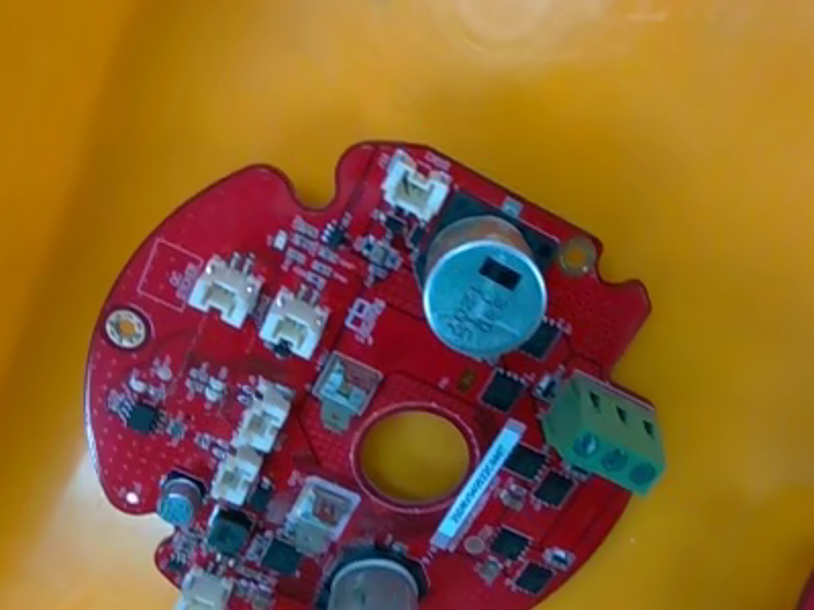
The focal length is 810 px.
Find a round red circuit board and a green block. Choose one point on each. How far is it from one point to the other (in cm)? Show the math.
Round red circuit board: pixel (376, 409), depth ~ 13.0 cm
Green block: pixel (604, 435), depth ~ 11.7 cm
Offset across the image ~ 3.4 cm
Depth offset = 13.0 - 11.7 = 1.3 cm
Total distance = sqrt(offset across the image**2 + depth offset**2) = sqrt(3.4**2 + 1.3**2) = 3.6 cm
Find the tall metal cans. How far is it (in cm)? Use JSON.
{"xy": [474, 288], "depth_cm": 10.4}
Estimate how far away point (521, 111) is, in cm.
12.0
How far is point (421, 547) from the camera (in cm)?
14.3
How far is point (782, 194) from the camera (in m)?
0.119
